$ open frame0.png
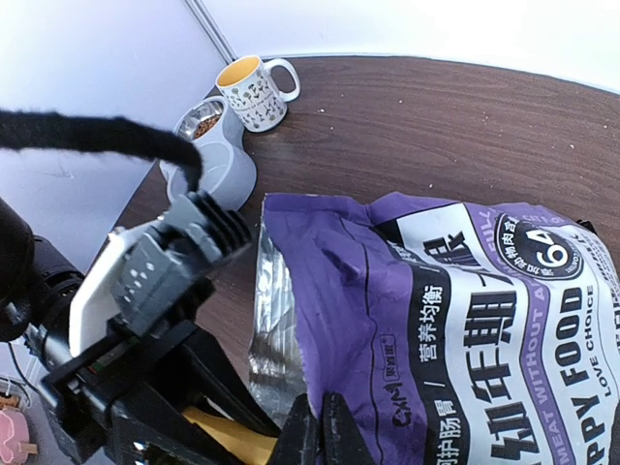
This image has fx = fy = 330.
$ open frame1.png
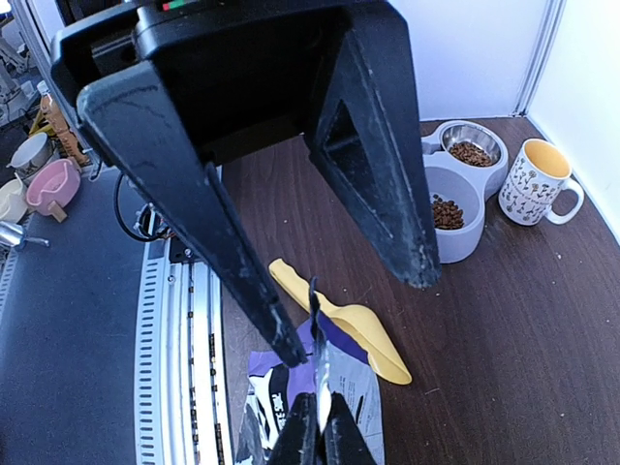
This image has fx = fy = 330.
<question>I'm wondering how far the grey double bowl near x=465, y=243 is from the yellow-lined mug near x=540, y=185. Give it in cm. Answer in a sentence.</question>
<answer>distance from the yellow-lined mug near x=540, y=185 to the grey double bowl near x=465, y=243 is roughly 14.5 centimeters</answer>
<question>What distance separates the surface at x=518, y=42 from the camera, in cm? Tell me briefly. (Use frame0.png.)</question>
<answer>The depth of the surface at x=518, y=42 is 42.7 centimeters.</answer>
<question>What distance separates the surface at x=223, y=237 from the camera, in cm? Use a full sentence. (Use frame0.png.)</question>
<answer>The camera's distance to the surface at x=223, y=237 comes out to 9.4 centimeters.</answer>
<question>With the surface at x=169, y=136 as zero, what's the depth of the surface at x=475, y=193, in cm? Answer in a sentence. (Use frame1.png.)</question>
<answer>Along the optical axis, the surface at x=475, y=193 lies beyond the surface at x=169, y=136 by 39.2 centimeters.</answer>
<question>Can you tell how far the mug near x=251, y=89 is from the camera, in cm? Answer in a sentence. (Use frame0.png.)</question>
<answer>In camera coordinates, the mug near x=251, y=89 has a depth of 49.5 centimeters.</answer>
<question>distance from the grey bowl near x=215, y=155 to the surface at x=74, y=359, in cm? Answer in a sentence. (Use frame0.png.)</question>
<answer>As the crow flies, the grey bowl near x=215, y=155 to the surface at x=74, y=359 is 48.6 centimeters.</answer>
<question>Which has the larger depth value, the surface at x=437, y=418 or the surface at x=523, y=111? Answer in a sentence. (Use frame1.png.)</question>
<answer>Given the surface at x=437, y=418 and the surface at x=523, y=111, the farther one from the lens is the surface at x=523, y=111.</answer>
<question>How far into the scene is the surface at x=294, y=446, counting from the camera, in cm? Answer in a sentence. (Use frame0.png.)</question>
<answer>The distance from the camera to the surface at x=294, y=446 is 6.3 centimeters.</answer>
